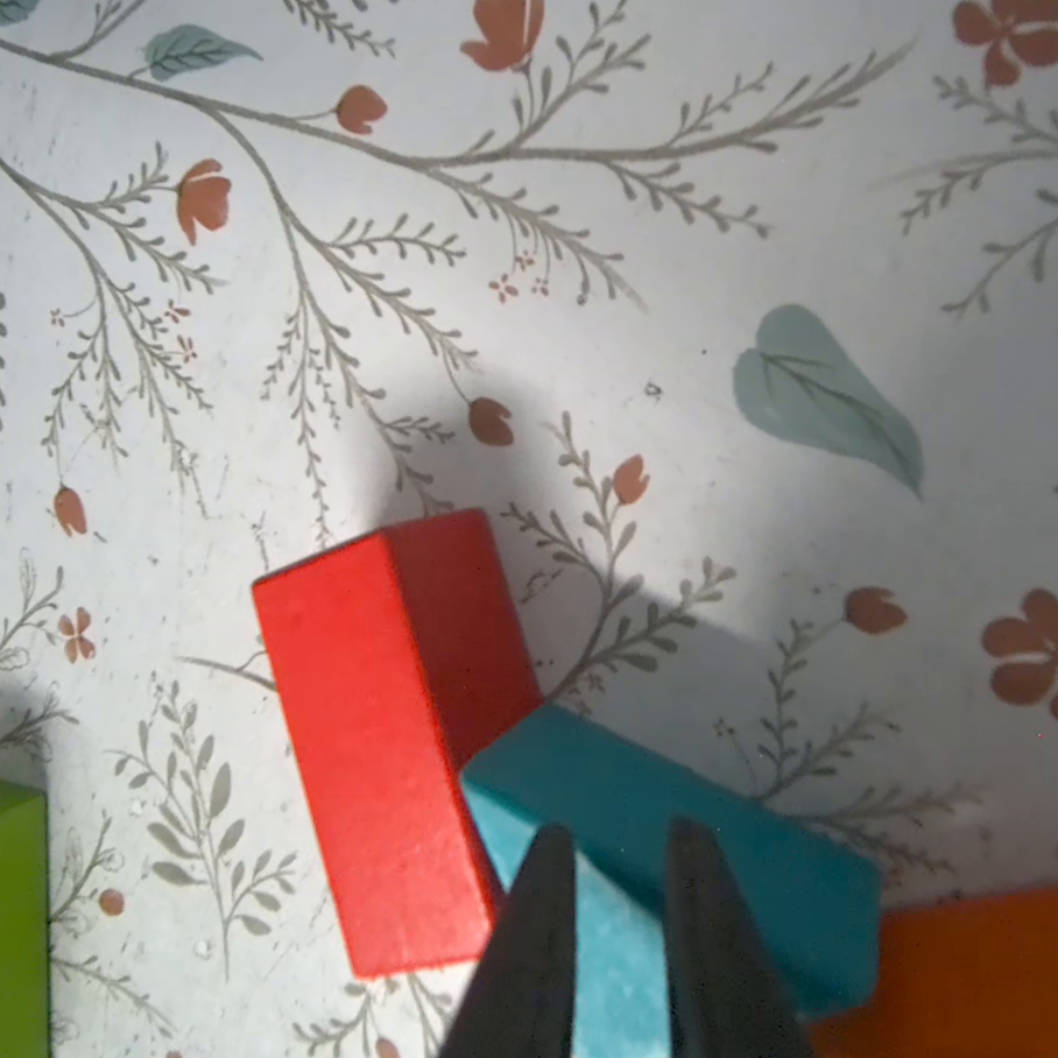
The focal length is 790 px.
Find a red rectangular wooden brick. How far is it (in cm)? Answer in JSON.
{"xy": [394, 630], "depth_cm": 11.2}
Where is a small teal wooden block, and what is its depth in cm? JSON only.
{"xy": [564, 771], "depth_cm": 11.6}
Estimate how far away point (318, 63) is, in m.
0.150
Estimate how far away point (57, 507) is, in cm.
17.9
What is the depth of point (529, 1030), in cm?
6.5
